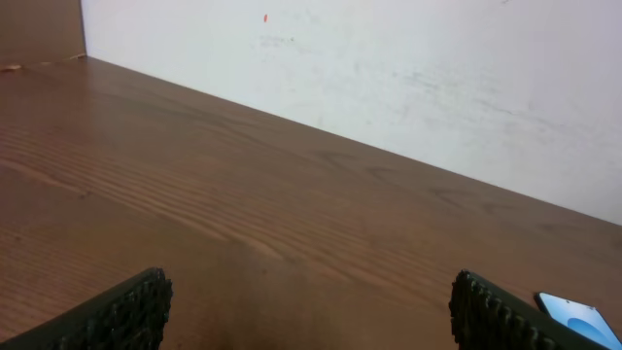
**Question:** Tell me how far the end effector's fingertips are from the phone at (579, 316). I need it in centimetres.
**Answer:** 41.6

